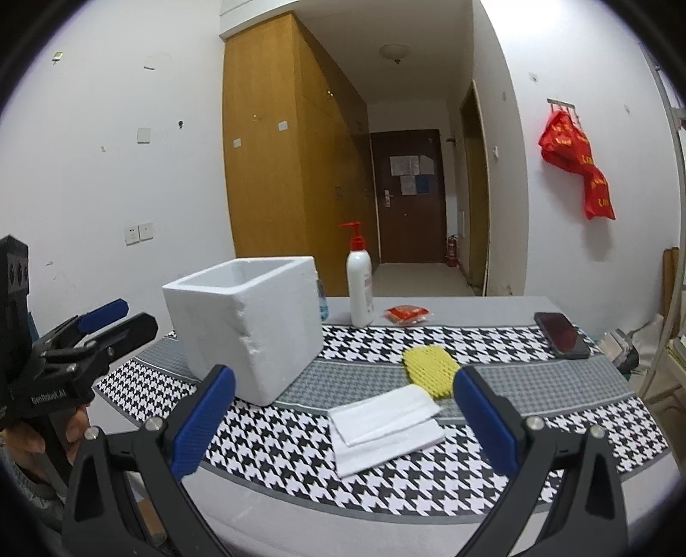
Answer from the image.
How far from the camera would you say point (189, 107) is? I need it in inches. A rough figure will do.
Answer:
44 inches.
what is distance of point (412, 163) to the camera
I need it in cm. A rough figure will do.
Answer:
344 centimetres.
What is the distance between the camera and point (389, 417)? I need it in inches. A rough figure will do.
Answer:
11 inches.
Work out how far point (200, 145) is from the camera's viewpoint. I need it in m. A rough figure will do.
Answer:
1.30 metres.
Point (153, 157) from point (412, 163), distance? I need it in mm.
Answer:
3392 millimetres.
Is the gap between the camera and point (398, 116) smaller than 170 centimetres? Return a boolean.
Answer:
False
